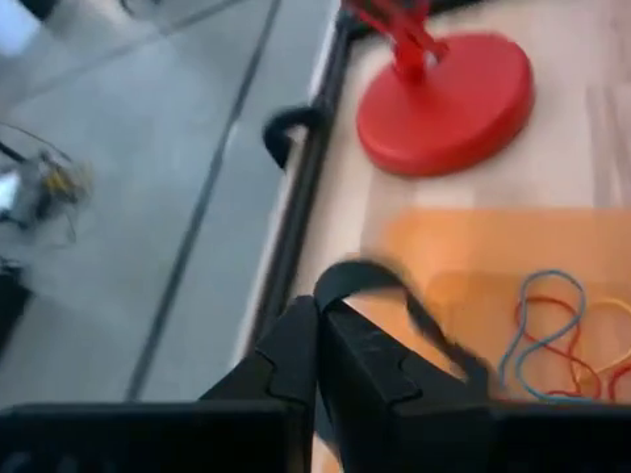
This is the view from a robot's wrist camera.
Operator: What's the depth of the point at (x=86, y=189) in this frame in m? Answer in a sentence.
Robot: In camera coordinates, the point at (x=86, y=189) has a depth of 2.53 m.
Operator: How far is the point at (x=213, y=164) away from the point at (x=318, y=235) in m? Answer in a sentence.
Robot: The segment joining the point at (x=213, y=164) and the point at (x=318, y=235) has a length of 1.76 m.
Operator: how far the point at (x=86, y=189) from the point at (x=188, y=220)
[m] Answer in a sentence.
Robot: distance from the point at (x=86, y=189) to the point at (x=188, y=220) is roughly 1.07 m
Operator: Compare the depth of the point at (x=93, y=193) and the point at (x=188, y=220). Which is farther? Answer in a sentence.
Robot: For the point at (x=93, y=193) versus the point at (x=188, y=220), the deeper object is the point at (x=93, y=193).
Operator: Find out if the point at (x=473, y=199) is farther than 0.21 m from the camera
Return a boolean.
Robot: true
